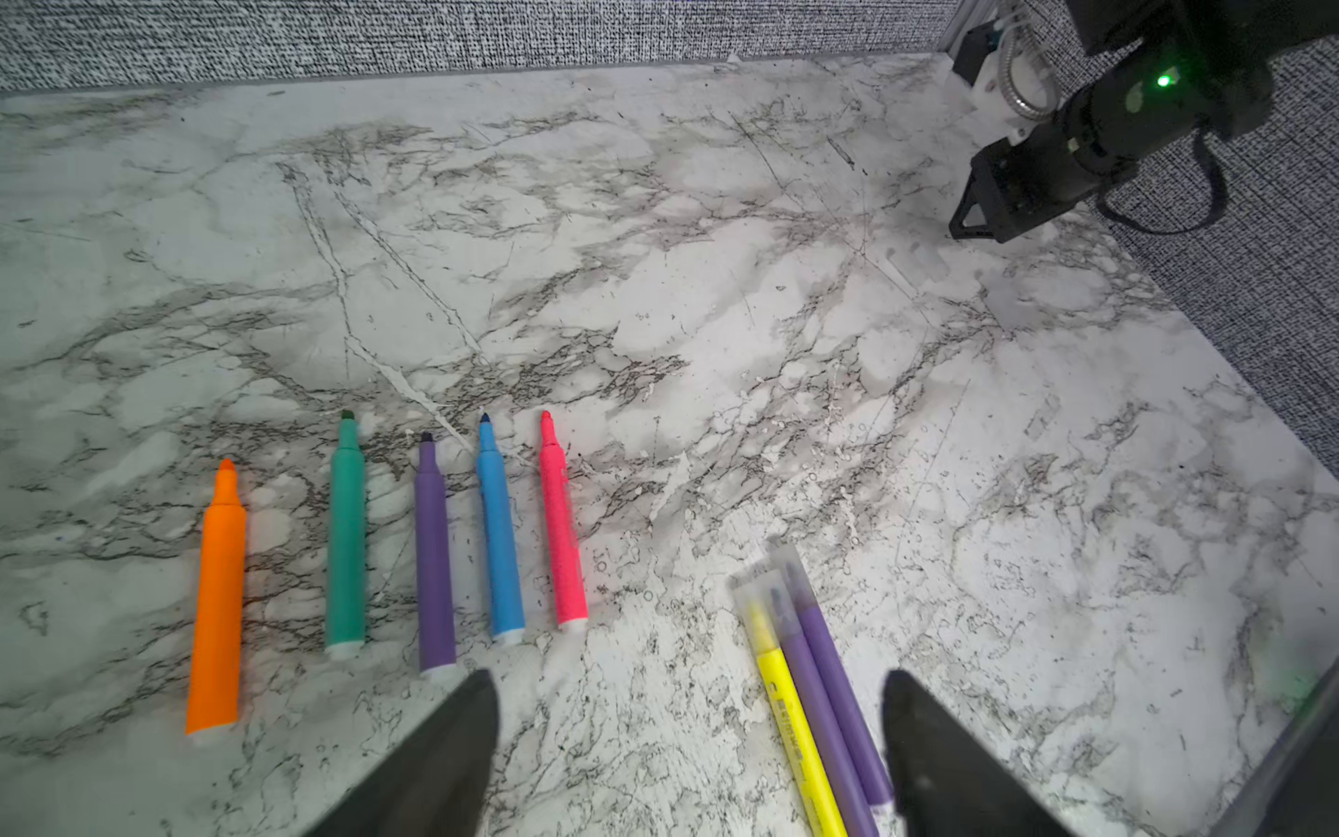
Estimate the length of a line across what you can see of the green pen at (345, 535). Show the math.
Physical span ≈ 12.1 cm
Endpoints: (345, 410), (345, 658)
Span in the image = 658 − 410 = 248 px
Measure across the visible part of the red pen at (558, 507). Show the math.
Physical span ≈ 12.0 cm
Endpoints: (547, 410), (574, 631)
Span in the image = √((574 − 547)² + (631 − 410)²) = 223 px
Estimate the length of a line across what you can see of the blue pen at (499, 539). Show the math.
Physical span ≈ 11.9 cm
Endpoints: (487, 415), (510, 644)
Span in the image = √((510 − 487)² + (644 − 415)²) = 230 px
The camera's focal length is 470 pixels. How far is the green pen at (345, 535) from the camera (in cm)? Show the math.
Depth = focal length × physical span ÷ span in the image = 470 × 12.1 ÷ 248 = 22.9 cm
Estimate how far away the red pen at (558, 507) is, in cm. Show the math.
Depth = focal length × physical span ÷ span in the image = 470 × 12.0 ÷ 223 = 25.3 cm
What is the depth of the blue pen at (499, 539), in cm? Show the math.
Depth = focal length × physical span ÷ span in the image = 470 × 11.9 ÷ 230 = 24.3 cm
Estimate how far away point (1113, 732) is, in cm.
28.9
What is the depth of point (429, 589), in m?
0.231
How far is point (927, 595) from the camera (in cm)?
30.0
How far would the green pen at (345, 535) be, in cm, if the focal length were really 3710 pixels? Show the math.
Depth = focal length × physical span ÷ span in the image = 3710 × 12.1 ÷ 248 = 181.0 cm
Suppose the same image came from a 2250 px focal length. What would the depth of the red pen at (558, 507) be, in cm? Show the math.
Depth = focal length × physical span ÷ span in the image = 2250 × 12.0 ÷ 223 = 121.1 cm
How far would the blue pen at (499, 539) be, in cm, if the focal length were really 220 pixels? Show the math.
Depth = focal length × physical span ÷ span in the image = 220 × 11.9 ÷ 230 = 11.4 cm
